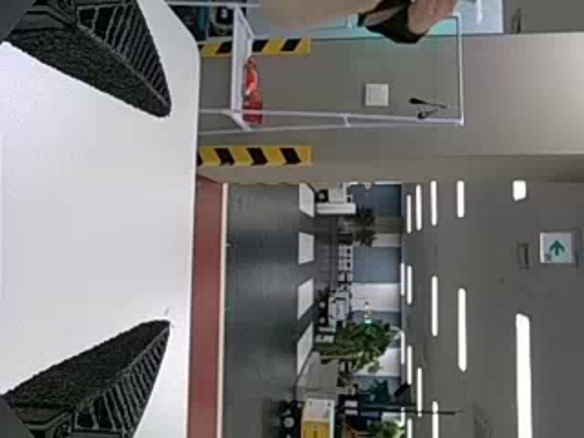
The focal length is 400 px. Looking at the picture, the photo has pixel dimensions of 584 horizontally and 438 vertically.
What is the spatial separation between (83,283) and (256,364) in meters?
4.050

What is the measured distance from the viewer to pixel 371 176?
8.536 feet

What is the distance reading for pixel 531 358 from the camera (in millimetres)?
3515

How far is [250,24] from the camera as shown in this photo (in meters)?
2.248

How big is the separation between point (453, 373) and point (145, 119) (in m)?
7.301

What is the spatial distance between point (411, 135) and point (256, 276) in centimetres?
261.9

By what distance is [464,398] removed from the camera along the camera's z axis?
19.287 ft

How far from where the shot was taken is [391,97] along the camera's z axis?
212.0 cm

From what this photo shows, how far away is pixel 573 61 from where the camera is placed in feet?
6.389

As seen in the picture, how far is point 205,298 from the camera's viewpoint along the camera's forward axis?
291.0 centimetres

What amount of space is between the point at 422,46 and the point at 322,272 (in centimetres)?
816.0

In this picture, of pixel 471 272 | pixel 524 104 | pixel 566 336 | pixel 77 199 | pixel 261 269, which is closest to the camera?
pixel 77 199

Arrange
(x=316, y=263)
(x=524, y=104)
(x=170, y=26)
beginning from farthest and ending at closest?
1. (x=316, y=263)
2. (x=524, y=104)
3. (x=170, y=26)

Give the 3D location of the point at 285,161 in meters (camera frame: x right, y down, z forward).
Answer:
(-0.030, -0.323, 2.238)

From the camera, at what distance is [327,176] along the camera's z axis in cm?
262.1

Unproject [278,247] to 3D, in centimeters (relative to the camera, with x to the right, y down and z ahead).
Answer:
(-16.4, 37.0, 522.1)

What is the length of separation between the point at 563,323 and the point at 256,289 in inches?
112.12

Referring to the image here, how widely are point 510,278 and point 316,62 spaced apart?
331.3 cm

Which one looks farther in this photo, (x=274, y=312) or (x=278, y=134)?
(x=274, y=312)

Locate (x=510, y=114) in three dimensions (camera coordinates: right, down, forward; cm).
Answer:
(115.4, -55.7, 198.3)

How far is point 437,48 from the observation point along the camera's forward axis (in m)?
2.103

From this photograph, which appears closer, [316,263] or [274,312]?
[274,312]

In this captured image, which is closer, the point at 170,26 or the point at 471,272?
the point at 170,26
